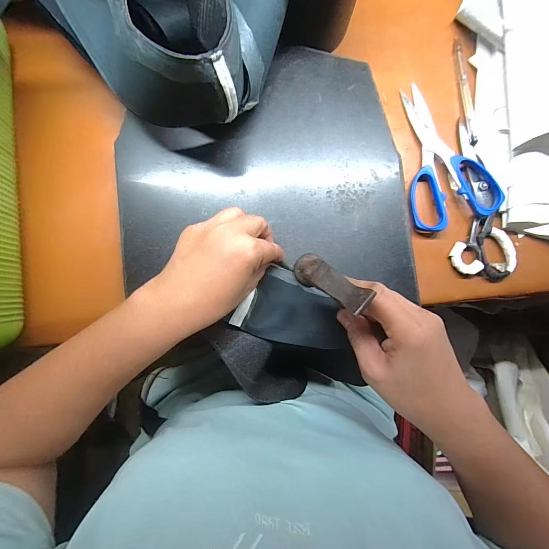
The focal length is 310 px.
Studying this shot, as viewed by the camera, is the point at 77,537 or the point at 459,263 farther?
the point at 459,263

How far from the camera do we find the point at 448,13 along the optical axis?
379 mm

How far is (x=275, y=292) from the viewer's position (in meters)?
0.327

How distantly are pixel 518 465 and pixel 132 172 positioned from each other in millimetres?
452

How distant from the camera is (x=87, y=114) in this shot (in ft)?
1.174

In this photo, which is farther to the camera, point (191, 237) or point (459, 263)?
point (459, 263)

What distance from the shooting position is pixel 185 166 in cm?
33.8

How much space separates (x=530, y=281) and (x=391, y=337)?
26.2 cm

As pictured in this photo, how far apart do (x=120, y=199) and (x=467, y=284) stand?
40.9 centimetres

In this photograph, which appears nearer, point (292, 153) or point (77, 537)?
point (77, 537)

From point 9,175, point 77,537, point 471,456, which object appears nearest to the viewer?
point 77,537

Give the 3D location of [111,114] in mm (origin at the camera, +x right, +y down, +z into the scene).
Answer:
(-196, -192, 368)

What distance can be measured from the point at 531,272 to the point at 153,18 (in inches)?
19.58

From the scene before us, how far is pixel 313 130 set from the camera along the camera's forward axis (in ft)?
1.133

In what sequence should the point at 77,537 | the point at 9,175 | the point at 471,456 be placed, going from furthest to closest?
the point at 9,175
the point at 471,456
the point at 77,537

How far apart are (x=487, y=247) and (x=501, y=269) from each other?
3.0cm

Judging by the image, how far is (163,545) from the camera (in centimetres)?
18.7

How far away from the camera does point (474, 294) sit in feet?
1.196

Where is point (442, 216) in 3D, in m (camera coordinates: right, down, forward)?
(0.194, -0.067, 0.354)

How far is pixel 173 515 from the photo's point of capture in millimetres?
200

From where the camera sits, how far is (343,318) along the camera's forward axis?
275 millimetres

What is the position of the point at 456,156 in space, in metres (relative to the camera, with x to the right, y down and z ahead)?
(0.209, -0.136, 0.353)

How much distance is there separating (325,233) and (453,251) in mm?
156
